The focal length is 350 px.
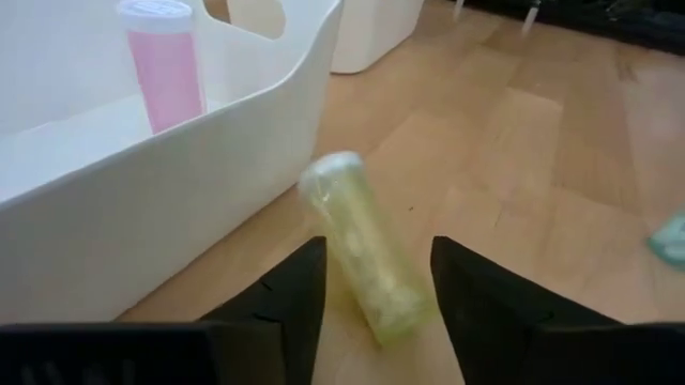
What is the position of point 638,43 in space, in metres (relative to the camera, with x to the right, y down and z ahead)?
(0.402, -0.210, 0.471)

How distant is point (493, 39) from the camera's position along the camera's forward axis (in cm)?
41.2

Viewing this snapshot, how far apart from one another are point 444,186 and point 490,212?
0.084 feet

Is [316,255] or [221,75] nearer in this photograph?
[316,255]

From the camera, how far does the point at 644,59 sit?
1.402 ft

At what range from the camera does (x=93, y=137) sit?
17.3 centimetres

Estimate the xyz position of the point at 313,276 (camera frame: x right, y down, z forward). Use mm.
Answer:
(-8, 19, 83)

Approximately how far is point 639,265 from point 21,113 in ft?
0.986

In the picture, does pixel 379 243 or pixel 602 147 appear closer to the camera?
pixel 379 243

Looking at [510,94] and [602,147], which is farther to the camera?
[510,94]

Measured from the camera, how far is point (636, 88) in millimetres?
339

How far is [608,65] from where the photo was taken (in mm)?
388

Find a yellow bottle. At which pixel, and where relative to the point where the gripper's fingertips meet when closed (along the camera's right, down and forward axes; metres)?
(365, 260), offset (-0.003, 0.002, 0.006)

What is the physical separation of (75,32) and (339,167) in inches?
6.36

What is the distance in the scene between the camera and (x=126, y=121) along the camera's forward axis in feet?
0.613

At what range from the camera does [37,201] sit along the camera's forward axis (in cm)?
6.9

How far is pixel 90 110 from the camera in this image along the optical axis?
19.1 cm

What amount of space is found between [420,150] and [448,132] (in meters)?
0.035
